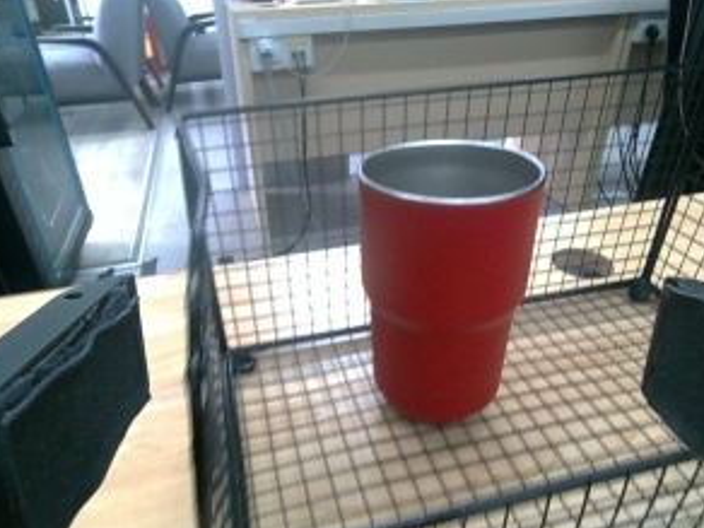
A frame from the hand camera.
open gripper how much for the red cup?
Maybe 77 mm.

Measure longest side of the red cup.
It comes to about 148 mm.

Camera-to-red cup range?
Roughly 227 mm from the viewpoint.

